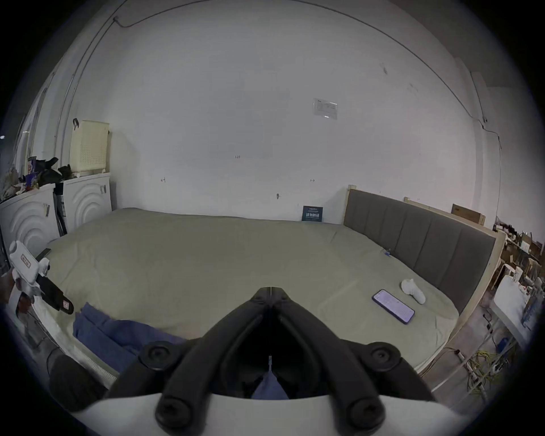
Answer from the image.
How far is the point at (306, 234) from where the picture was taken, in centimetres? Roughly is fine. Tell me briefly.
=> In this image, the depth of the point at (306, 234) is roughly 99 centimetres.
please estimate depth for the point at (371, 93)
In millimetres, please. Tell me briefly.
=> Relative to the camera, the point at (371, 93) sits at a depth of 1051 millimetres.
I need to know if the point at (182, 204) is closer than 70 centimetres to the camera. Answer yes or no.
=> no
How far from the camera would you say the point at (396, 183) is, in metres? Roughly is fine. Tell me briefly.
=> In camera coordinates, the point at (396, 183) has a depth of 1.34 metres.
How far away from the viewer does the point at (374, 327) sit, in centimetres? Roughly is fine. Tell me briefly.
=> The camera sees the point at (374, 327) at a depth of 32 centimetres.
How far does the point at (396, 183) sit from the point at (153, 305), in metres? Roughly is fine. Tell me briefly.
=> Measured point to point, the point at (153, 305) and the point at (396, 183) are 2.00 metres apart.
